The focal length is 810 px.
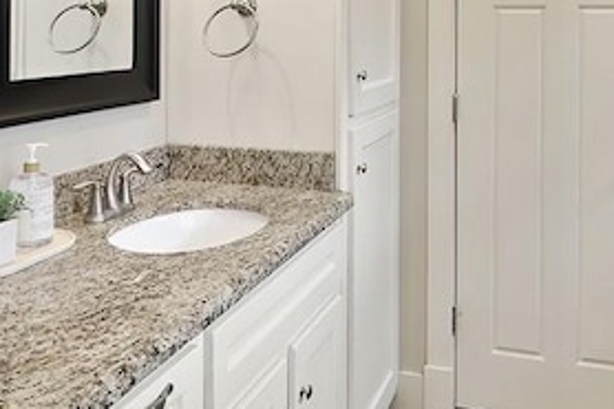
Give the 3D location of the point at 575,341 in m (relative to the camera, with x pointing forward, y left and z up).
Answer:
(2.68, -0.90, -0.46)

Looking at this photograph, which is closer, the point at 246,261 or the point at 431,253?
the point at 246,261

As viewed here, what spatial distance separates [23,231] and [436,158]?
4.95 feet

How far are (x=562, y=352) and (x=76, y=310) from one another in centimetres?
189

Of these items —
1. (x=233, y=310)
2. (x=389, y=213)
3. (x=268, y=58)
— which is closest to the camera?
(x=233, y=310)

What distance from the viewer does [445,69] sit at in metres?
2.70

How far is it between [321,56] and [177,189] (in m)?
0.53

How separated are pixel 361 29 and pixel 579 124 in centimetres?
82

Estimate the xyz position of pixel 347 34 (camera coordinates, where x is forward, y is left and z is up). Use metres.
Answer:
(2.18, -0.11, 0.46)

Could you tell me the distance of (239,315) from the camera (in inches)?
57.9

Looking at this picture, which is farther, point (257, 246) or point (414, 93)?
point (414, 93)

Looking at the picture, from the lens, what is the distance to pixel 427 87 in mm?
2731

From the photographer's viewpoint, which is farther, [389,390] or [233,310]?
[389,390]

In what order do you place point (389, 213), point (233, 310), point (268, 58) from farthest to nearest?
point (389, 213), point (268, 58), point (233, 310)

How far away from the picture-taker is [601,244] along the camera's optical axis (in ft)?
8.54

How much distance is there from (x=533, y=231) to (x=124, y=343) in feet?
6.04

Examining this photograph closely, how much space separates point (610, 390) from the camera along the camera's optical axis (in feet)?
8.69

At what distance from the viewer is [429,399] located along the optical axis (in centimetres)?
284

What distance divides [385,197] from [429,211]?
0.24 meters

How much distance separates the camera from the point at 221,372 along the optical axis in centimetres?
140

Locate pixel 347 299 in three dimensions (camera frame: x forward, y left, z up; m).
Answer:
(2.19, -0.11, -0.25)

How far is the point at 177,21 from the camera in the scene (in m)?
2.32

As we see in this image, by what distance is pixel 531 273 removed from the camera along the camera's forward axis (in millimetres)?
2706
